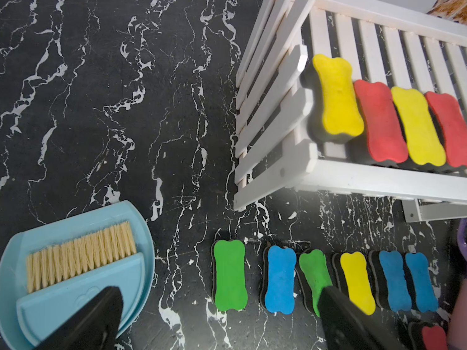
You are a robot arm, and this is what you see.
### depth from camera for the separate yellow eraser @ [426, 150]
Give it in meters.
About 0.169 meters.

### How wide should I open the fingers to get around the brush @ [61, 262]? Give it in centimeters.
Roughly 3.6 centimeters.

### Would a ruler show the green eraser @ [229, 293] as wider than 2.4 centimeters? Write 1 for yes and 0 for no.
1

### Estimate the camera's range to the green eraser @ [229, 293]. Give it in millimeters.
It's 239 millimeters away.

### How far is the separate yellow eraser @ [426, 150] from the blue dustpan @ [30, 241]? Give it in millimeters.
I get 386 millimeters.

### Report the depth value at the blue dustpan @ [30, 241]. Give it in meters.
The camera is 0.225 meters from the blue dustpan @ [30, 241].

